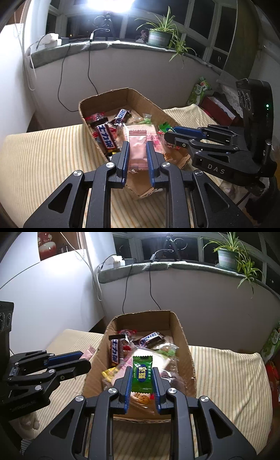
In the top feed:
Determine the distance from the green bag at pixel [199, 91] to the cardboard box at pixel [112, 98]. In cm, please.
76.8 centimeters
what depth is the red box at pixel [217, 110] at
In cm, please.
69.7 centimeters
Estimate the camera's range to the green bag at pixel [199, 91]. In cm, please.
77.7 centimeters
Can you tell me whether the cardboard box at pixel [112, 98] or the pink candy packet at pixel [138, 149] is closer to the camera?
the pink candy packet
Tell me whether the spot at pixel [163, 42] is closer to the camera than the spot at pixel [155, 166].
no
Find the depth of the spot at pixel [115, 29]. In cm, please.
91.2 centimeters
